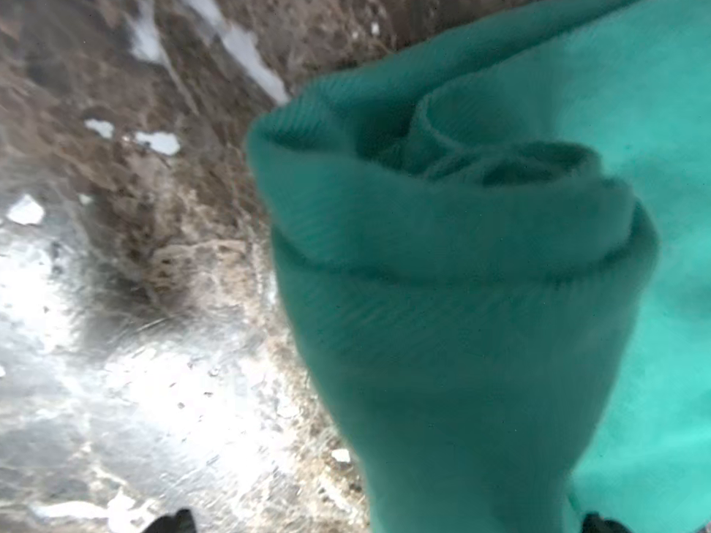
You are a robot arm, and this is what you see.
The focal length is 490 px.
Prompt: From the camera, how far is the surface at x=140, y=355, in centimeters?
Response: 13.1cm

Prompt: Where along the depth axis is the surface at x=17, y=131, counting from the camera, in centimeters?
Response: 10.8cm

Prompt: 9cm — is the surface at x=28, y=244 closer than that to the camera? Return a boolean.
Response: false

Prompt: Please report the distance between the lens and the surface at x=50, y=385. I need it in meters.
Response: 0.127m

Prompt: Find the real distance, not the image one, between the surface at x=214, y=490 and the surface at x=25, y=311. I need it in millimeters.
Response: 70mm

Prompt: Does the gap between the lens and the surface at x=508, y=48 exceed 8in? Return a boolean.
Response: false

